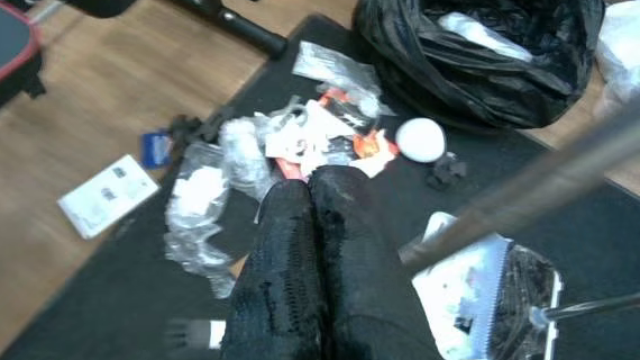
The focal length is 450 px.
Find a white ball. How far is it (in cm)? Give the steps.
Pixel: (420, 140)
Endpoints: (395, 140), (446, 140)
Size in the image = 446 - 395 = 51 px
Actual size: about 10.3 cm
Distance from the camera = focal length * actual size / size in the image = 450 * 10.3 / 51 = 90.9 cm
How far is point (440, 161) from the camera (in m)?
0.944
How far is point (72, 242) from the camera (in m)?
0.764
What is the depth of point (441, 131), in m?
0.954
